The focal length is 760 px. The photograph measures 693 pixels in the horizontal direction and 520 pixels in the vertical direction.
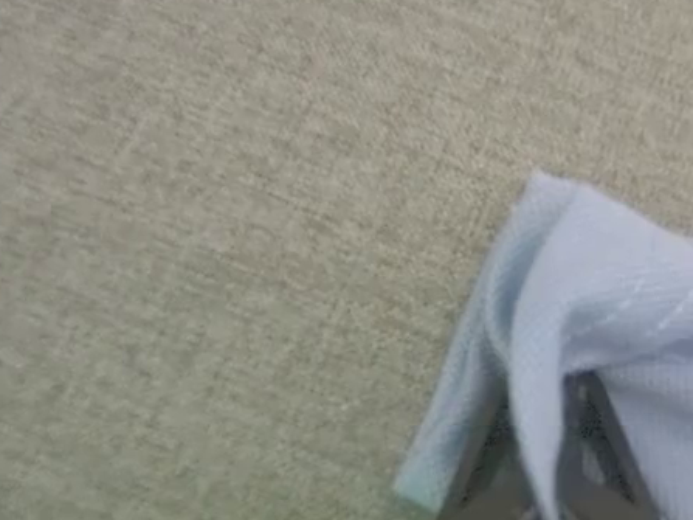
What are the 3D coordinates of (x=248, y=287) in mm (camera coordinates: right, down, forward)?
(-13, 4, 106)

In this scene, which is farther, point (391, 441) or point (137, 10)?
point (137, 10)

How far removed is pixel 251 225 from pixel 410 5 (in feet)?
0.149

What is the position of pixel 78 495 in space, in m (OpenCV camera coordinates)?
(-0.032, 0.029, 0.097)

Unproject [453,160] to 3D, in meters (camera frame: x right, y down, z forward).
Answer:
(0.016, -0.015, 0.113)

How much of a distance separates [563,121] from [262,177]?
4.6 cm

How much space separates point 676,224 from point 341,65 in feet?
0.184

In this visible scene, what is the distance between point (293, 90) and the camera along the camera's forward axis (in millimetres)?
119

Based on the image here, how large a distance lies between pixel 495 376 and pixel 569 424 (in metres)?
0.014

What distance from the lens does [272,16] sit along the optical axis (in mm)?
125

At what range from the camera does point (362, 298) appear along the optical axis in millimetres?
105

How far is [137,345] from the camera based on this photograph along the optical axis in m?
0.104

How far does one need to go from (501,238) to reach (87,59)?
0.065m

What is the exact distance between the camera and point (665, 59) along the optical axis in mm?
120

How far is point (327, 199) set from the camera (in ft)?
0.364

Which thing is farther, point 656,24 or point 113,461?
point 656,24

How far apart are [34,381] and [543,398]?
0.208ft

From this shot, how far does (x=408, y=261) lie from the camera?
0.349 feet

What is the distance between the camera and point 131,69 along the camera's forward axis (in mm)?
121

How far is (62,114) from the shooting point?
11.8 cm
